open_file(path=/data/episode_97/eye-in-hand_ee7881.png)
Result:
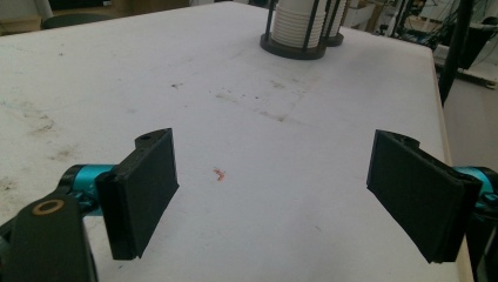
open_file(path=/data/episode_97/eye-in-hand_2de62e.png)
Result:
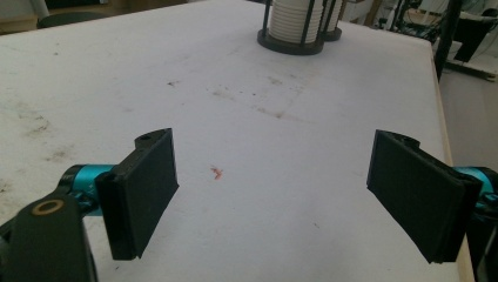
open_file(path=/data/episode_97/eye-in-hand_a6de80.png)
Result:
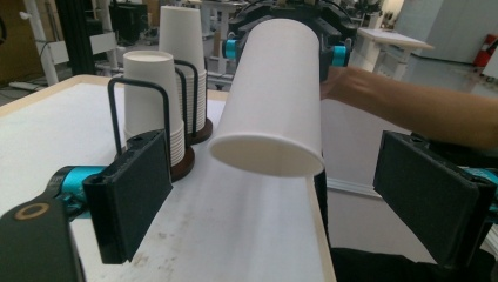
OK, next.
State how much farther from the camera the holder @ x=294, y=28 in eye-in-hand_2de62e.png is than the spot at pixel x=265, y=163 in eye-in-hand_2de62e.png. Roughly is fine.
It's 0.18 metres deeper.
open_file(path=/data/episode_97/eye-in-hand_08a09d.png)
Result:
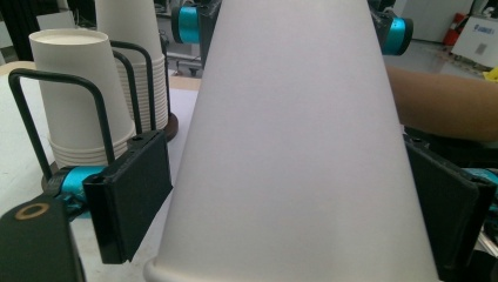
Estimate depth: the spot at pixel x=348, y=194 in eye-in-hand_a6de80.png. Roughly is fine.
1.33 metres from the camera.
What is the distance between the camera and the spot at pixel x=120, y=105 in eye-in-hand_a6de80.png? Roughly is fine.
Approximately 0.51 metres.
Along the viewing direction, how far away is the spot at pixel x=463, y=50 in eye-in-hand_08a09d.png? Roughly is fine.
Approximately 3.72 metres.
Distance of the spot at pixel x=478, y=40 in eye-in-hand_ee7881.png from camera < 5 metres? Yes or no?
yes
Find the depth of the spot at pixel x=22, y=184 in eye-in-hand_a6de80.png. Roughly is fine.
0.30 metres or so.
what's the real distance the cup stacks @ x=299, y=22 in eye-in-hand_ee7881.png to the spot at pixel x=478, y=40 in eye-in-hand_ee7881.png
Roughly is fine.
They're about 2.69 metres apart.
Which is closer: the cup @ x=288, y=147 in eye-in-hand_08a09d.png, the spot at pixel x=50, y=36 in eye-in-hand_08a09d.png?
Going with the cup @ x=288, y=147 in eye-in-hand_08a09d.png.
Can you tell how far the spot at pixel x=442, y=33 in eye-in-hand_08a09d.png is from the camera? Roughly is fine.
That's 4.32 metres.
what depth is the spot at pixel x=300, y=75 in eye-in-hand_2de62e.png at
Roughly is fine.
About 0.32 metres from the camera.
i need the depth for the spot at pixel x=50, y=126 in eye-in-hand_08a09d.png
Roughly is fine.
It's about 0.22 metres away.
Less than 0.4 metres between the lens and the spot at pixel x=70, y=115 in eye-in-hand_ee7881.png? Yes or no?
yes
